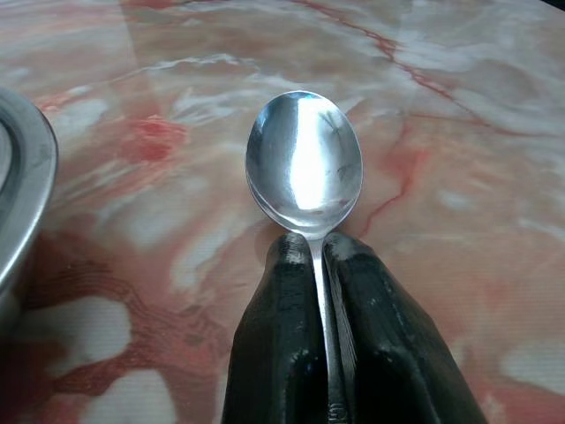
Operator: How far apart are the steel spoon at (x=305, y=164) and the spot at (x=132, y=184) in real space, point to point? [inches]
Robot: approximately 3.2 in
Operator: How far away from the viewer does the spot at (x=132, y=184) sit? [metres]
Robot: approximately 0.158 m
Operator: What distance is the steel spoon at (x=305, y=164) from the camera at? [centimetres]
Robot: approximately 12.8 cm
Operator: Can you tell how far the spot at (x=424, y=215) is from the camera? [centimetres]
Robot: approximately 14.0 cm
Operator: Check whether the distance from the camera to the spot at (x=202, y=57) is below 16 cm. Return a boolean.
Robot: false
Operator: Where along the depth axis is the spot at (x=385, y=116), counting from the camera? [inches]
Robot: approximately 7.8 in
